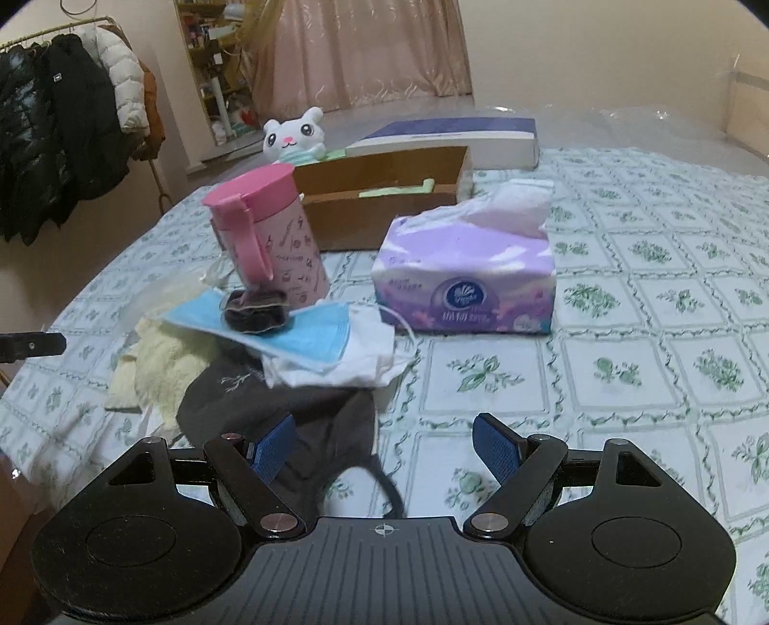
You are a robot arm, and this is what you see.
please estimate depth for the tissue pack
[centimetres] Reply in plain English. Looks like 24.8 cm.
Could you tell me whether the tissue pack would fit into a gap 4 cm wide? no
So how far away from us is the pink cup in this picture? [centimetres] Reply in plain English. Somewhere near 27.8 cm.
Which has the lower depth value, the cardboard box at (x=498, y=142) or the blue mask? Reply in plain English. Should be the blue mask.
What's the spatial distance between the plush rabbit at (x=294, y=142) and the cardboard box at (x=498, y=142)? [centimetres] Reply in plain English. The distance is about 37.4 cm.
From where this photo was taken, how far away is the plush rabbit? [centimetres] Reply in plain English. Maybe 60.3 cm.
